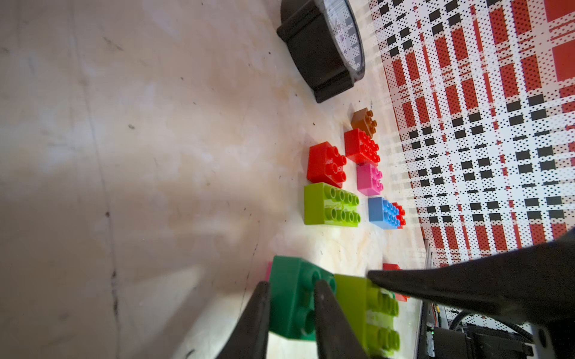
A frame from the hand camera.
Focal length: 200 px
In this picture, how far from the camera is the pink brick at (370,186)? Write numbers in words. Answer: Twenty-six centimetres
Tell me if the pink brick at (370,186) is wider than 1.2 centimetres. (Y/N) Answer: Y
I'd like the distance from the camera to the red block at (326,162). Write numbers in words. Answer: Eighteen centimetres
